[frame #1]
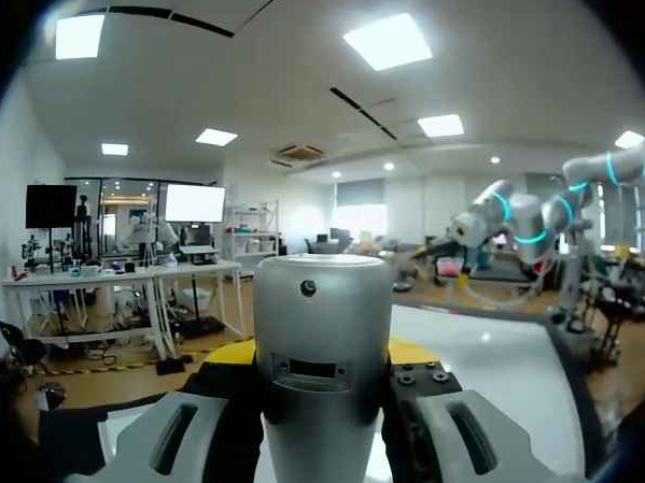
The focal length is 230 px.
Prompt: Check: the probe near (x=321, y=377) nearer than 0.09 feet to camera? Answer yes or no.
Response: no

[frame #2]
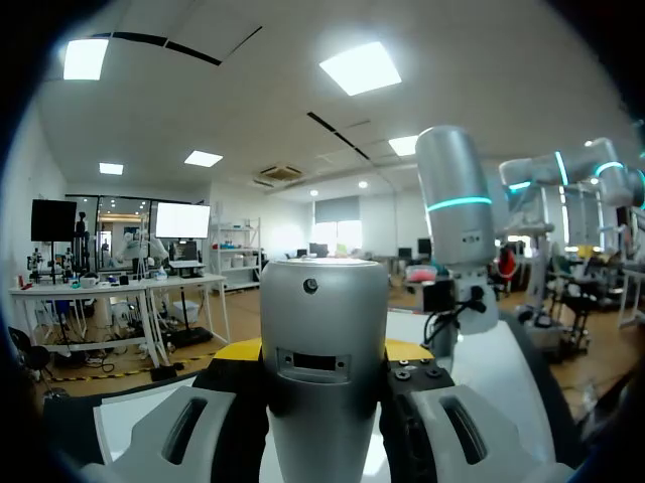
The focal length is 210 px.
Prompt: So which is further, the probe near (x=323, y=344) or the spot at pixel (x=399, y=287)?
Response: the spot at pixel (x=399, y=287)

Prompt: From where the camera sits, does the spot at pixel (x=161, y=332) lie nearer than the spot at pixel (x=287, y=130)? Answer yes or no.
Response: yes

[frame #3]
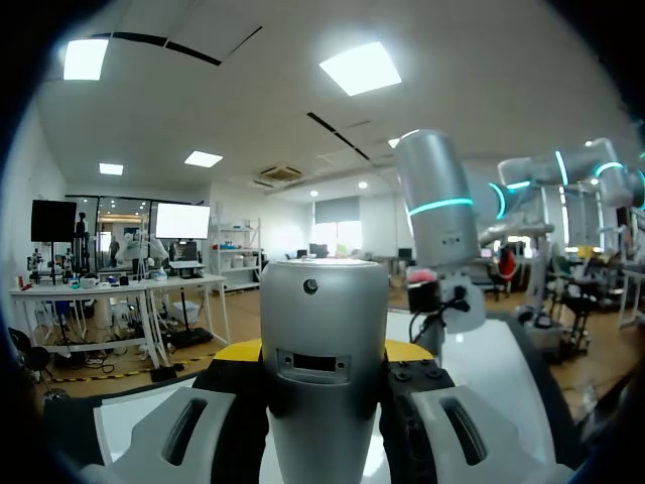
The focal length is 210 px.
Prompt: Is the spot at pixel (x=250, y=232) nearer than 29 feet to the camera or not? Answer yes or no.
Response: yes

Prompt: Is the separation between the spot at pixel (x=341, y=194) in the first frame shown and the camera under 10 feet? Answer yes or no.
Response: no

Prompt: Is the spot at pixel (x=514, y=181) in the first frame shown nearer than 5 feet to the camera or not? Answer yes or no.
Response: no

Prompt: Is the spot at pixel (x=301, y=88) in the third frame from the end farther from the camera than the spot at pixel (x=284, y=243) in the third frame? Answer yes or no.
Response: no

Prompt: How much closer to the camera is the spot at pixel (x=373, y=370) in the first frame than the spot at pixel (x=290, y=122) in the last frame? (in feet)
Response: 7.7 feet

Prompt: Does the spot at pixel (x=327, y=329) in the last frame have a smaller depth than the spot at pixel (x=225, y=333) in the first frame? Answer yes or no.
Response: yes

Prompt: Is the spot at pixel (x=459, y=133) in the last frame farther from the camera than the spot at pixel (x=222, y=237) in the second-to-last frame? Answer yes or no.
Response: no

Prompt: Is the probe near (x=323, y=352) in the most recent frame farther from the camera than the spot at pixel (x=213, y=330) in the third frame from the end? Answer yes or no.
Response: no

